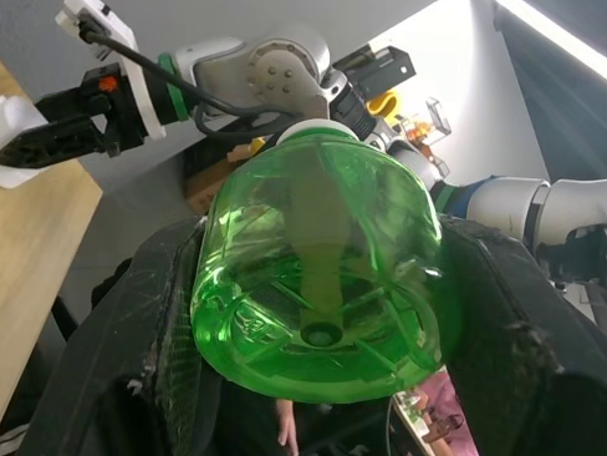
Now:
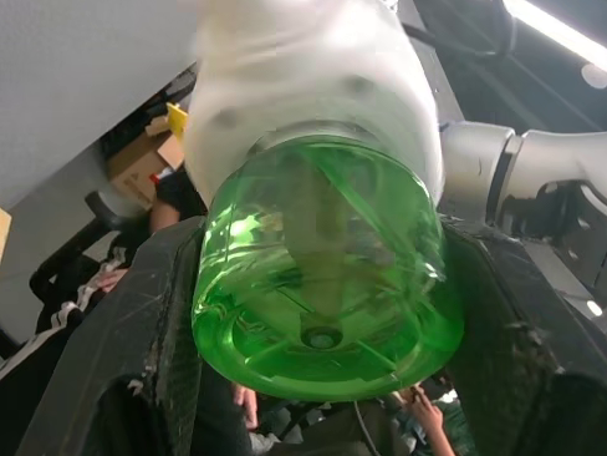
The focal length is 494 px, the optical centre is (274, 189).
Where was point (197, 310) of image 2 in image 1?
on the gripper
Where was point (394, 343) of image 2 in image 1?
on the gripper
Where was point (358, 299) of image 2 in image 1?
moved
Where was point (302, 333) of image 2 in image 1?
moved
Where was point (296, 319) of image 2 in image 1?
moved
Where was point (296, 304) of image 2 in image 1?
moved
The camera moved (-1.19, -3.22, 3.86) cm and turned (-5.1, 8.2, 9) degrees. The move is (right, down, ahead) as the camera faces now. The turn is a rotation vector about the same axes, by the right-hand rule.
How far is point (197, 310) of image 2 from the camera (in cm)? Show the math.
Match in image 1: it moves with the camera, so can't triangulate
Estimated depth ≈ 7.4 cm
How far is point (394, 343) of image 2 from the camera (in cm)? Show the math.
Match in image 1: it moves with the camera, so can't triangulate
Estimated depth ≈ 7.6 cm
